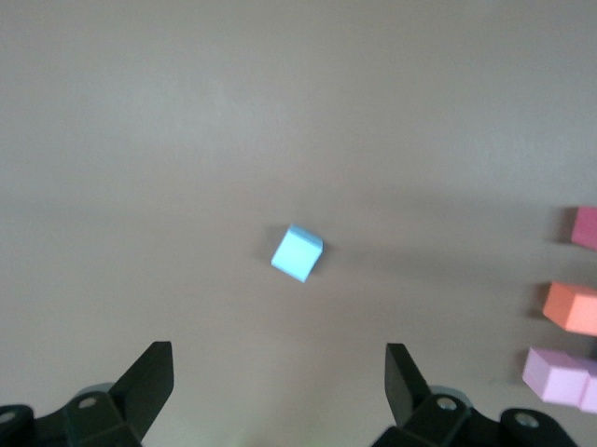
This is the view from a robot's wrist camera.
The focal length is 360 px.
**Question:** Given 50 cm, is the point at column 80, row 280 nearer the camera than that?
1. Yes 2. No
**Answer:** 2.

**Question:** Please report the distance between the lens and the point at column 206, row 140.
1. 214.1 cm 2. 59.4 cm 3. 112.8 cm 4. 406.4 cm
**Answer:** 2.

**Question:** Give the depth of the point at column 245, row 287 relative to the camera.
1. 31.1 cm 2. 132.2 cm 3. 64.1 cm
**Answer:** 3.

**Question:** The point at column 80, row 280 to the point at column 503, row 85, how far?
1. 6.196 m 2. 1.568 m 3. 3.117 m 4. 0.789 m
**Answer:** 4.

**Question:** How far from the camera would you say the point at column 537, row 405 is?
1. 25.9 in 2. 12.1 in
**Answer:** 1.

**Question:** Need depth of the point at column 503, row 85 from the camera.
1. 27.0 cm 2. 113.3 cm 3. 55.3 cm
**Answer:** 3.

